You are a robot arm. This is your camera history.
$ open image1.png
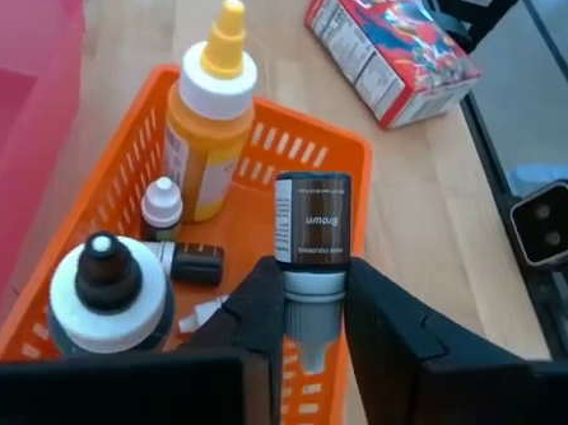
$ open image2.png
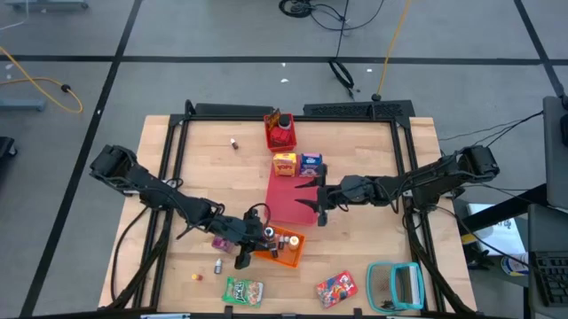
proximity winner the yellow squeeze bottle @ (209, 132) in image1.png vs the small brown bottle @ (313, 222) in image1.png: the small brown bottle
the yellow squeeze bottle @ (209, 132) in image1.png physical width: 32 mm
